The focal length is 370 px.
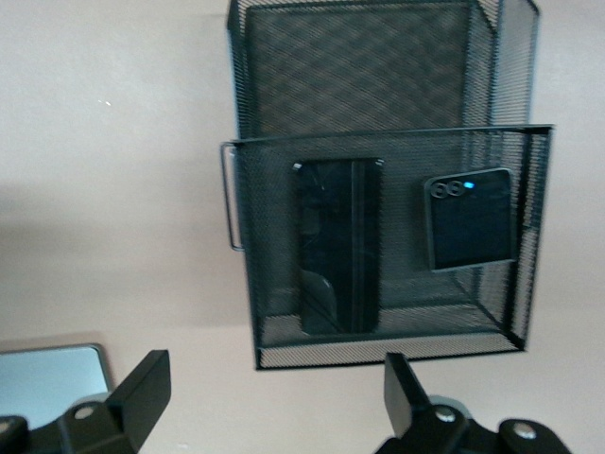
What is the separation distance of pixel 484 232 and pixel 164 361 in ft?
0.880

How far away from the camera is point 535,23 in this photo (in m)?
0.285

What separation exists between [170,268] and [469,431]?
0.414 meters

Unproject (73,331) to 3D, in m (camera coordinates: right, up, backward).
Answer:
(-0.302, -0.134, -0.472)

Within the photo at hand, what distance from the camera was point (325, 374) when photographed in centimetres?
50.4

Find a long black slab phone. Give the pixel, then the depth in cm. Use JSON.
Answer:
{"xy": [340, 245], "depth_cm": 31.5}

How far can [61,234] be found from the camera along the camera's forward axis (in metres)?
0.438

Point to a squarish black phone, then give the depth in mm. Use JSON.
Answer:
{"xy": [471, 218], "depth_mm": 304}

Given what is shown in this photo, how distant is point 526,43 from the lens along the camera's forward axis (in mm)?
298

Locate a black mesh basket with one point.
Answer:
(416, 295)

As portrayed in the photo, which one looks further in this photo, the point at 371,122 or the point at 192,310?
the point at 192,310

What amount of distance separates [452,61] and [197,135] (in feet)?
0.978

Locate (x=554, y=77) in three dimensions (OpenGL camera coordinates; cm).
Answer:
(28.5, 17.3, -41.4)

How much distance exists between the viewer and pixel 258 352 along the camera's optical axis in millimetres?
332

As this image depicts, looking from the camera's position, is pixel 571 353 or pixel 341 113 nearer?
pixel 341 113

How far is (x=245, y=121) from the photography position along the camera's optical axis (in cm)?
32.9

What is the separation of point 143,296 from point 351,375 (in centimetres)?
29.8

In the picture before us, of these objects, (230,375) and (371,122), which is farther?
(230,375)

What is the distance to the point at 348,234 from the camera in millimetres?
313

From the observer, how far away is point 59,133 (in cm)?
40.9
